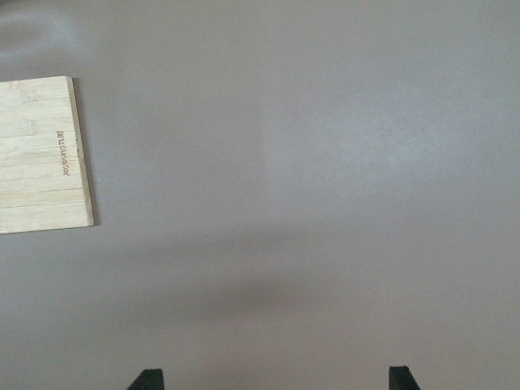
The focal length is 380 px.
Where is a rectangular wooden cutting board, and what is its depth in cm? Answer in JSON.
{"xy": [37, 184], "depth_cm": 61.2}
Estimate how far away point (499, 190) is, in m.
0.594
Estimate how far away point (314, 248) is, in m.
0.622
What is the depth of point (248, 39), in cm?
58.5
